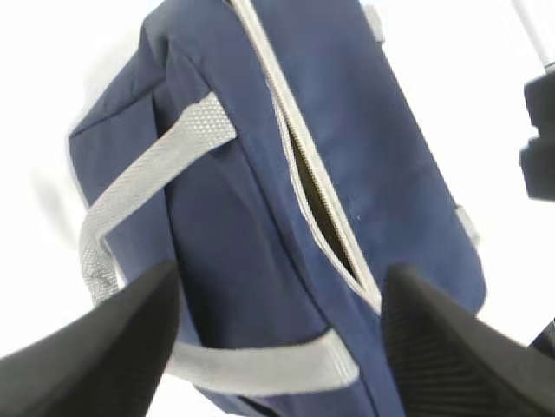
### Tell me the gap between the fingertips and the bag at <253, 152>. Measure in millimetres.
49mm

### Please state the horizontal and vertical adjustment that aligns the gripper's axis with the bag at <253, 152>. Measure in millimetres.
left: 10mm / up: 37mm

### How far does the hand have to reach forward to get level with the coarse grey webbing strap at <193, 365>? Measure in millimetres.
48mm

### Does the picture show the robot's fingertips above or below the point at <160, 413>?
above

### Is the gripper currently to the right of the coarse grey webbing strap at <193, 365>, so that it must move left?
yes

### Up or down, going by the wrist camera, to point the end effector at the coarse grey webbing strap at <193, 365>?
down

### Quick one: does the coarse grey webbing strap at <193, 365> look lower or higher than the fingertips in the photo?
lower

